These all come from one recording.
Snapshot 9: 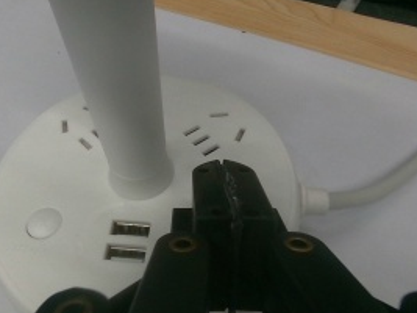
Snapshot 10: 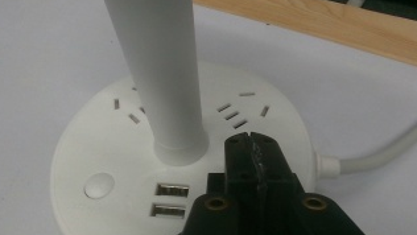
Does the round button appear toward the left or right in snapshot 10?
Left
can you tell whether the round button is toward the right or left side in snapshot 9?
Left
